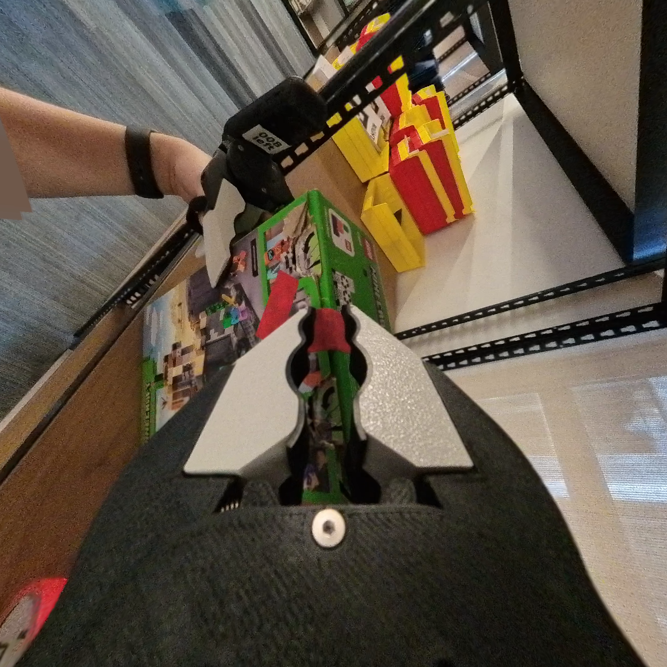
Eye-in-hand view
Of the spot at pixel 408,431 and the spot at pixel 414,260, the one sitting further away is the spot at pixel 414,260.
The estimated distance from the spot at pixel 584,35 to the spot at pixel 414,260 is 60cm.
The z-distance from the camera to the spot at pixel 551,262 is 72cm.
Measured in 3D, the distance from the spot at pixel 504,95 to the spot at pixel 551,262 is 107cm.
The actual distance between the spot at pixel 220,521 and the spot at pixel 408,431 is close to 5cm.
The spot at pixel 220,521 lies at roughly 5cm from the camera.
